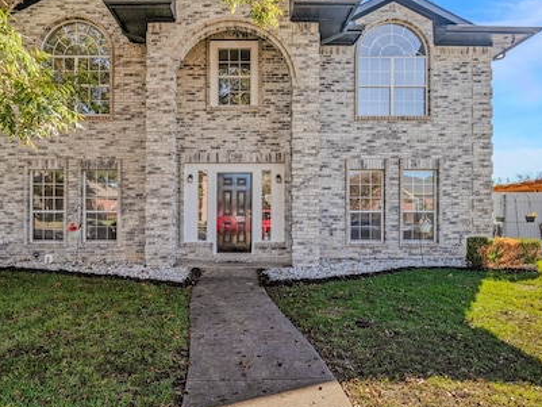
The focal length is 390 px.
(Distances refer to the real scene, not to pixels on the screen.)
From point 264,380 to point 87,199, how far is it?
8605mm

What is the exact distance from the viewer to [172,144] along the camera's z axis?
32.4ft

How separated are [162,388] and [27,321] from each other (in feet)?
10.0

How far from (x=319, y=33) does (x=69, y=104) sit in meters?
7.18

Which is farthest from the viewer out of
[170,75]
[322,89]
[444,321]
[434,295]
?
[322,89]

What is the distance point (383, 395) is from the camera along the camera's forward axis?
3.86 meters

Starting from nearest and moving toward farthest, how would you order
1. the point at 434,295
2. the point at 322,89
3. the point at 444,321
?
the point at 444,321, the point at 434,295, the point at 322,89

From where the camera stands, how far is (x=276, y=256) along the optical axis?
11.2m

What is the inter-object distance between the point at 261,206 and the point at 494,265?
241 inches

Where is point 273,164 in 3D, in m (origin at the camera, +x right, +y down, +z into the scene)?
(0.04, -1.12, 11.15)

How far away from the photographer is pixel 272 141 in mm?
11193

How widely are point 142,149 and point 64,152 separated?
7.28 ft

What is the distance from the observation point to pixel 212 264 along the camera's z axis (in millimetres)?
10521

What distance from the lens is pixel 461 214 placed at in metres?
12.0

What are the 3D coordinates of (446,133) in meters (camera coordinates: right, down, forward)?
(5.05, -2.06, 11.96)

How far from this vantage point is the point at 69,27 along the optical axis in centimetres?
1064

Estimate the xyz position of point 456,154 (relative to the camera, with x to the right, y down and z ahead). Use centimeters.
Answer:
(531, -143, 1198)

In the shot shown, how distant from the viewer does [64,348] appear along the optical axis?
4578 mm

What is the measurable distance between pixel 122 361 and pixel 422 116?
417 inches

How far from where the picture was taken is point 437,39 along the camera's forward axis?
11917mm

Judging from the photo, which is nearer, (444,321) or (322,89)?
(444,321)

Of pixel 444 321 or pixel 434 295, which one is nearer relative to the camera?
pixel 444 321
